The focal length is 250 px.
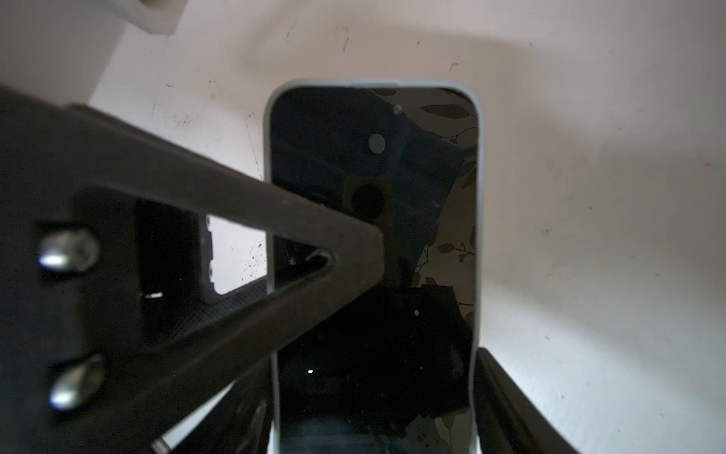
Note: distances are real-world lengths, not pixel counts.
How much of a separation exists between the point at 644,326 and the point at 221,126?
0.31 meters

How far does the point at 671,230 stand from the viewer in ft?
0.39

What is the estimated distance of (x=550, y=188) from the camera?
13.7cm

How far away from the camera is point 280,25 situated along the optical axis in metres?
0.20

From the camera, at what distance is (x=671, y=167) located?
0.12m

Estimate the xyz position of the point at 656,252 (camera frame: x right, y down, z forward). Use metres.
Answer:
(0.136, 0.014, 0.122)

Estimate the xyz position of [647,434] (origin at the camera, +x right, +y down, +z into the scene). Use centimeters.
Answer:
(13.3, 9.7, 12.3)

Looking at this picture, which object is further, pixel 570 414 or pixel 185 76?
pixel 185 76

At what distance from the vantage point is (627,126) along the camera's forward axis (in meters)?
0.12

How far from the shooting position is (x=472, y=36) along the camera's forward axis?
0.497 feet

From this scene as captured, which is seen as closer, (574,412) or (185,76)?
(574,412)

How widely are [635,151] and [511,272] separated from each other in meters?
0.08

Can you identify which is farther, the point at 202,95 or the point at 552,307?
the point at 202,95

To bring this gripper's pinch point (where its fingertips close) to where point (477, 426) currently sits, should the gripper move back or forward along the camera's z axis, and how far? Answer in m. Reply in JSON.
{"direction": "back", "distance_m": 0.033}

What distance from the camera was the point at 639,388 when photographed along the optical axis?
0.12 metres

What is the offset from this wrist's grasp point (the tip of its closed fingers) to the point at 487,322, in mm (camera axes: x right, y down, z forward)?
(69, 6, 55)

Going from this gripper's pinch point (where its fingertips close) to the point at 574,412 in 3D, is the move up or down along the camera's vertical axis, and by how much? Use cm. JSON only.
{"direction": "down", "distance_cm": 4.4}

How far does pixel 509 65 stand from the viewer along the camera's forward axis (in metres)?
0.14

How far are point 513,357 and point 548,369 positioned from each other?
0.02m

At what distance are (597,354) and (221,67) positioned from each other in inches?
13.03

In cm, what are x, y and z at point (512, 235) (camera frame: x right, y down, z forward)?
(8.0, 0.8, 14.4)

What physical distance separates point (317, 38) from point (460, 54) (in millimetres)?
107

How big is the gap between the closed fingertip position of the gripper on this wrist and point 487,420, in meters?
0.04

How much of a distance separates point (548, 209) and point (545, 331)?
62 mm

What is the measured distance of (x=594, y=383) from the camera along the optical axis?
131mm
